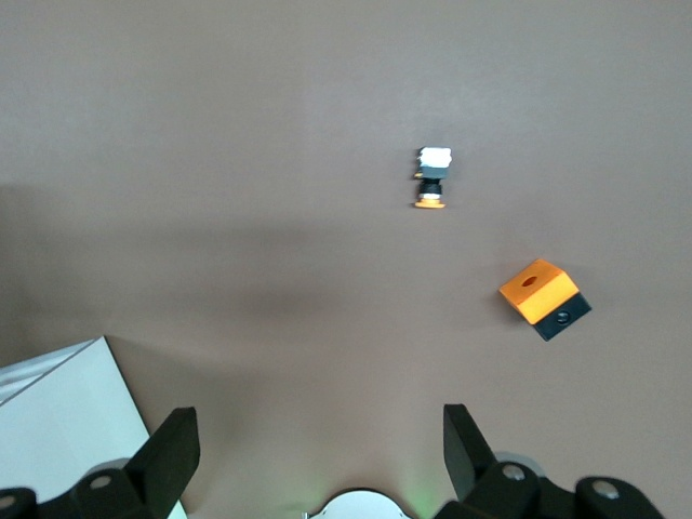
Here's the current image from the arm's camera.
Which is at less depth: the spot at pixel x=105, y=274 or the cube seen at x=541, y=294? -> cube seen at x=541, y=294
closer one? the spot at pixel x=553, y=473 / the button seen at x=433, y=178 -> button seen at x=433, y=178
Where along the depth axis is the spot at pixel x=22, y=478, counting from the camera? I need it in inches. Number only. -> 17.0
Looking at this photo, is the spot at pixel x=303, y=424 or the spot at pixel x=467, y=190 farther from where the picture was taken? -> spot at pixel x=303, y=424
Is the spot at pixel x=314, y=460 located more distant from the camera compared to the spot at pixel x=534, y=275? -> yep
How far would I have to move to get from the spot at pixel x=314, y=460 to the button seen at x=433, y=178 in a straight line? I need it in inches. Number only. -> 18.6
